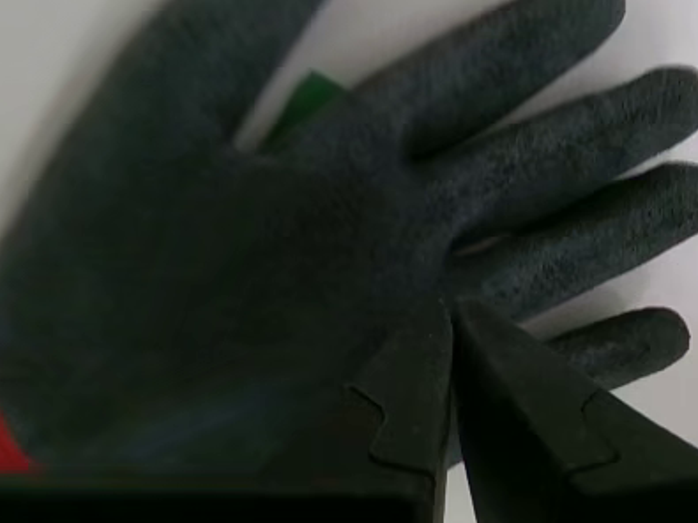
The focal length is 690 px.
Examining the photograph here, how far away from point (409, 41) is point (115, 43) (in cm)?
7.4

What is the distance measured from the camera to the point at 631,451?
0.061 meters

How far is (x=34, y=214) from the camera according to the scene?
162mm

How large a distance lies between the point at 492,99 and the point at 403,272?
0.156 feet

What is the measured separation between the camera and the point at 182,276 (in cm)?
16.3

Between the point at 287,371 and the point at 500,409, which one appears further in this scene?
the point at 287,371

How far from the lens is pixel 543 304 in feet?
0.573

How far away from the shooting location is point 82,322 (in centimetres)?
16.6

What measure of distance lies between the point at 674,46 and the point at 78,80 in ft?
0.512

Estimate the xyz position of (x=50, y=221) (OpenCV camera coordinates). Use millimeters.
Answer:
(-69, -9, 161)

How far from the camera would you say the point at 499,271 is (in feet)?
0.554

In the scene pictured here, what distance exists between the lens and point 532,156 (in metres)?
0.164

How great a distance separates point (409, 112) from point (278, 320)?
0.189ft

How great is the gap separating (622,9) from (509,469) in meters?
0.135

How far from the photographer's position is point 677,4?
17.7 cm

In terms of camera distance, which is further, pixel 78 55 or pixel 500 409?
pixel 78 55

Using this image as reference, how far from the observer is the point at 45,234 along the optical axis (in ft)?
0.531

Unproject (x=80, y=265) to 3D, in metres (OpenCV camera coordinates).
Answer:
(-0.062, 0.001, 0.163)

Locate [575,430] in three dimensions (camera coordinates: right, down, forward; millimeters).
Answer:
(21, 16, 64)

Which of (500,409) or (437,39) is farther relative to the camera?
(437,39)

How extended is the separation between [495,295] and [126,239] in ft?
0.291
